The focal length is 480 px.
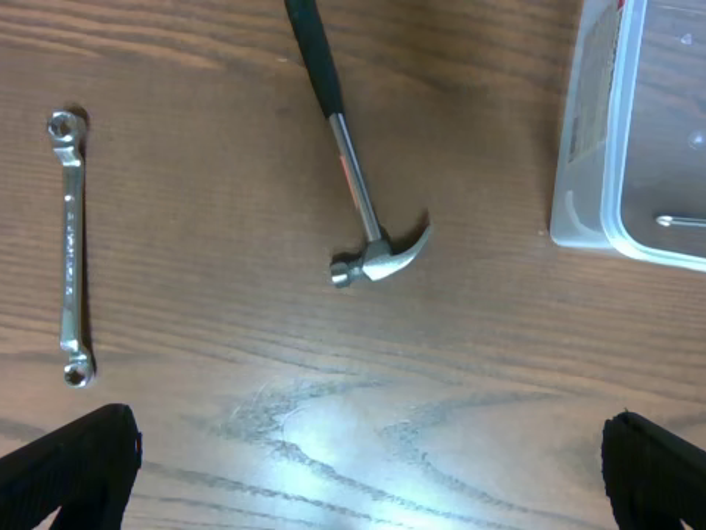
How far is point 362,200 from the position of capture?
11.44 inches

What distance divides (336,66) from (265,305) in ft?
0.51

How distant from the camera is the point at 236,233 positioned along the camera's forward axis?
298 millimetres

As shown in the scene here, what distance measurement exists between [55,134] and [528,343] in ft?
1.04

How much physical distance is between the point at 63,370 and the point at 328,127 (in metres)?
0.22

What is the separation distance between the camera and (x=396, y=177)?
29.6 cm

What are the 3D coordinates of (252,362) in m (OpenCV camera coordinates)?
(-0.061, 0.060, 0.295)

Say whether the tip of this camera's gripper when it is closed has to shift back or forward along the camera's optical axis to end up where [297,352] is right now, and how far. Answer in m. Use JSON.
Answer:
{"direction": "forward", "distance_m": 0.200}

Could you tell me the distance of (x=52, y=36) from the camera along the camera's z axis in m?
0.30

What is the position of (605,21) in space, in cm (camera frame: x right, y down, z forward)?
(12.6, -12.1, 23.1)

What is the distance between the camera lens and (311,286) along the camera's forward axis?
11.65 inches

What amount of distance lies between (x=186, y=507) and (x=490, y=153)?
28.7 cm

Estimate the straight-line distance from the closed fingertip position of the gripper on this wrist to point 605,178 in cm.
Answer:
16.4

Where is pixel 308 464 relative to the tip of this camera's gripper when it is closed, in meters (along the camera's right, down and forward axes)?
(-0.030, 0.088, 0.197)

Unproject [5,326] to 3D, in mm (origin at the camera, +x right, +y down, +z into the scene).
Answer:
(-214, 37, 300)

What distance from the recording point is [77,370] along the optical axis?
0.29 metres

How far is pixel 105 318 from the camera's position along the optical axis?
0.980ft

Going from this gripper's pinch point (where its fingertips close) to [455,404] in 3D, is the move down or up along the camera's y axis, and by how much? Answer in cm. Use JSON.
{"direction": "down", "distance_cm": 5.2}

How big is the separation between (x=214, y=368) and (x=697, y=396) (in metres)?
0.30

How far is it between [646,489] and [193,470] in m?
0.28

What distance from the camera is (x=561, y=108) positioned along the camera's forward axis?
294 mm

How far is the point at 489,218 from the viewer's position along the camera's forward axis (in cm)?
29.4
